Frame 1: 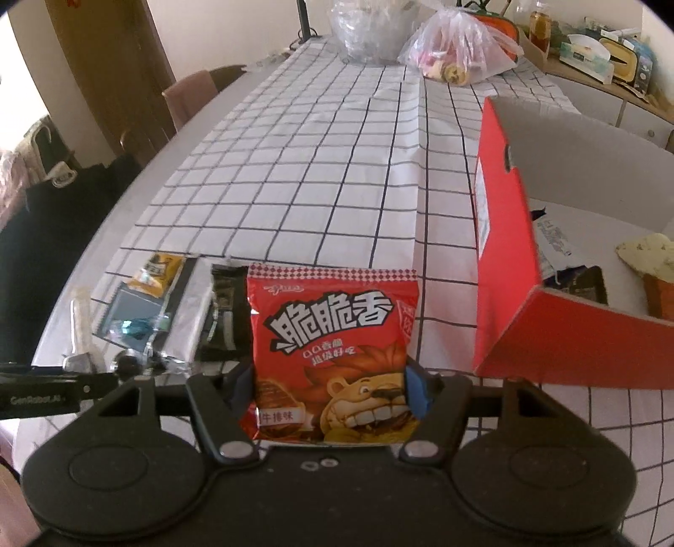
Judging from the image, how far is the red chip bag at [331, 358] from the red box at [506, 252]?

The vector from the red chip bag at [331, 358] to the red box at [506, 252] has a length of 4.4 inches.

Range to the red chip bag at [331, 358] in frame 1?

The picture puts the red chip bag at [331, 358] in frame 1 at a depth of 5.0 inches.

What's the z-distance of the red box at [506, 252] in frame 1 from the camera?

The z-distance from the camera to the red box at [506, 252] in frame 1 is 6.1 inches.

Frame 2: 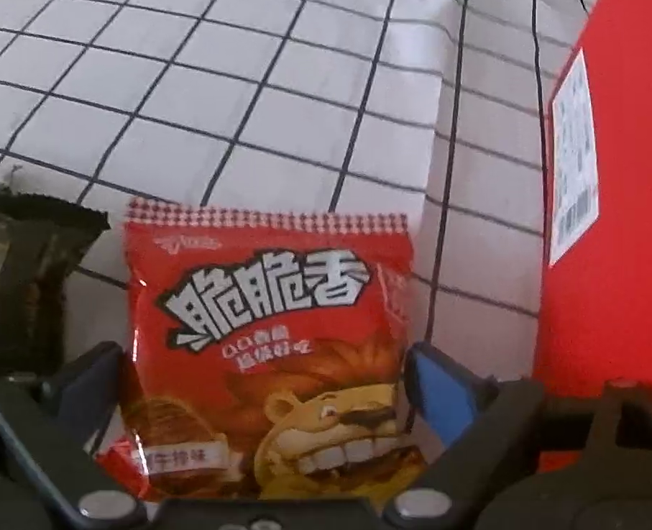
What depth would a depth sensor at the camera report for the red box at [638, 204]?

The red box at [638, 204] appears at a camera distance of 5.5 inches.

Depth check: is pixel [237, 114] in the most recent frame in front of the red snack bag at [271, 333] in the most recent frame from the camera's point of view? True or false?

False

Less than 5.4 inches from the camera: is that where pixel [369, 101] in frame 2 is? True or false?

False

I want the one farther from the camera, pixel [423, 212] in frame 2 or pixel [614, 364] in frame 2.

Of pixel [423, 212] in frame 2 and pixel [614, 364] in frame 2, the camera is farther from pixel [423, 212] in frame 2.

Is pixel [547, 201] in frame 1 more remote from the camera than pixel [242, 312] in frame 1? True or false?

True

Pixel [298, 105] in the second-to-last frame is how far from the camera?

From the look of it, pixel [298, 105] in the second-to-last frame is 18.5 inches from the camera.

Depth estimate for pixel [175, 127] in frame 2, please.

The distance between the lens and pixel [175, 127] in frame 2 is 8.4 inches.

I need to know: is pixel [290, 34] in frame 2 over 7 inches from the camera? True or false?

True

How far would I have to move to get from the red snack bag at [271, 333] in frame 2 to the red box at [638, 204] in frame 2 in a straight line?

The straight-line distance between the red snack bag at [271, 333] in frame 2 and the red box at [638, 204] in frame 2 is 4.4 inches.

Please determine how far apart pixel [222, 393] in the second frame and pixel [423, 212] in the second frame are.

Straight-line distance, pixel [222, 393] in the second frame to pixel [423, 212] in the second frame: 4.6 inches.

